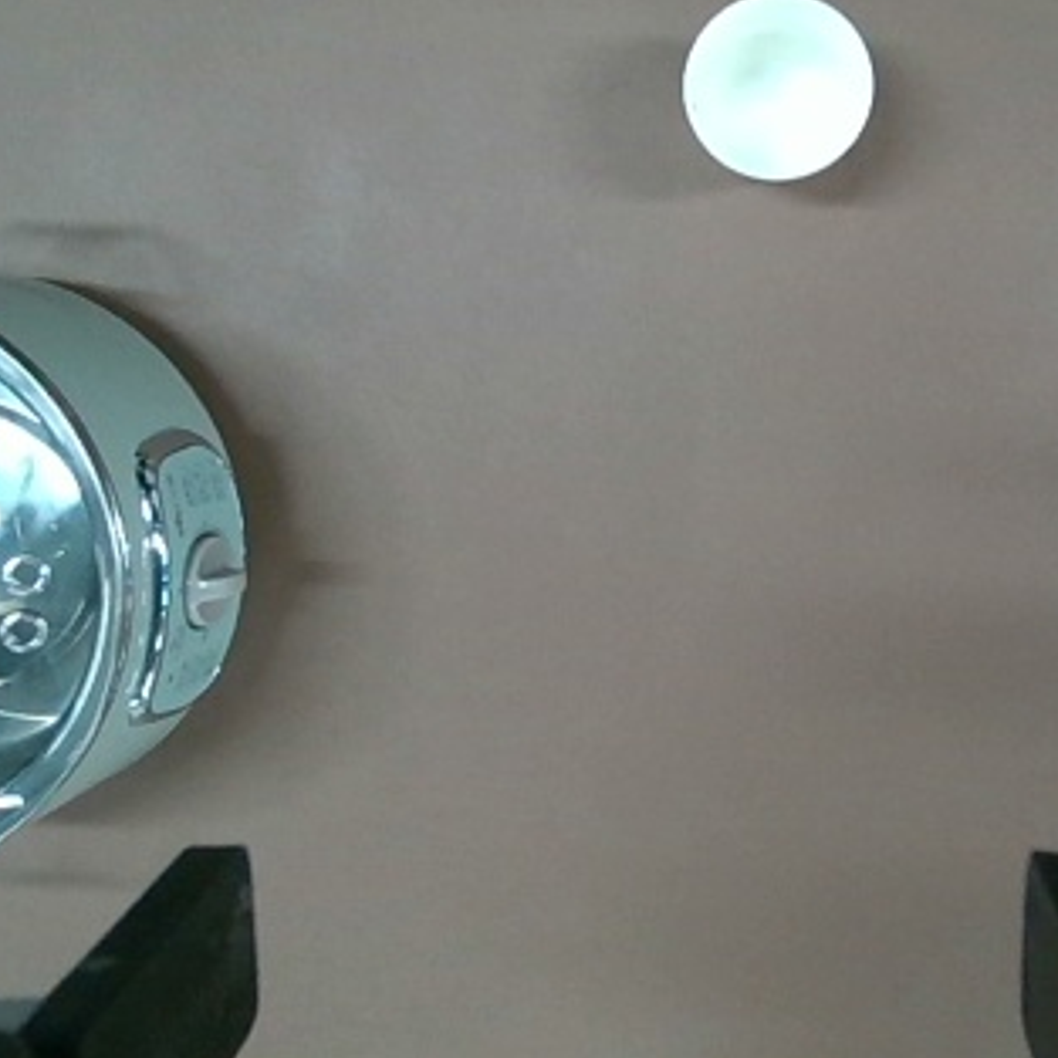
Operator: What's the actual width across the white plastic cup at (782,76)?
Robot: ~8.1 centimeters.
